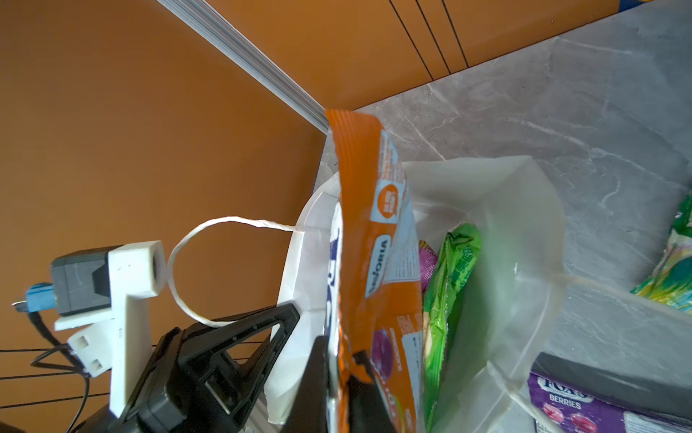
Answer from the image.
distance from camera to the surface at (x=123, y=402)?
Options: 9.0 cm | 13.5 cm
13.5 cm
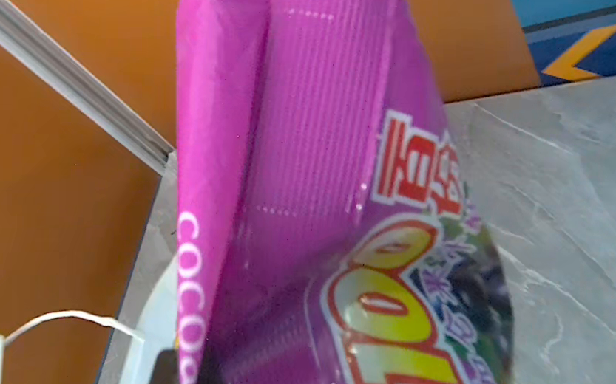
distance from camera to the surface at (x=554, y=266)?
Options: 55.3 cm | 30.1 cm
55.3 cm
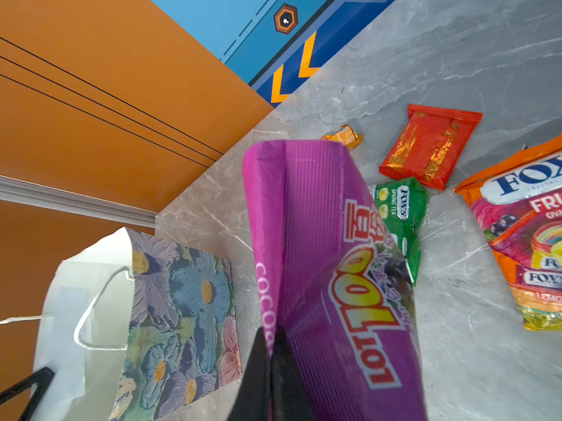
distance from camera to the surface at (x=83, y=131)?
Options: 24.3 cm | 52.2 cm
52.2 cm
